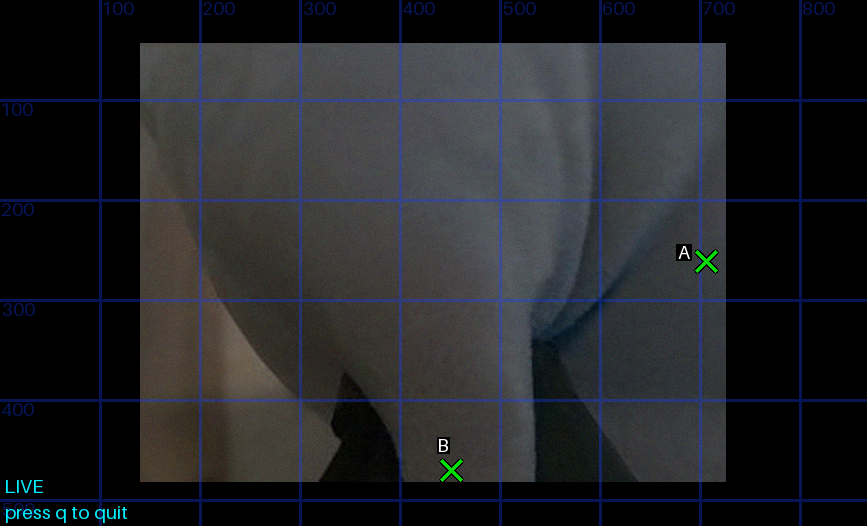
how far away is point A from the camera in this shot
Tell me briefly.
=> Point A has a depth from the camera of 3.8 in.
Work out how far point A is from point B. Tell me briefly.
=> The estimated distance from point B to point A is 2.3 in.
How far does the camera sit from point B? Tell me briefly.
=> Point B is at a depth of 2.3 in.
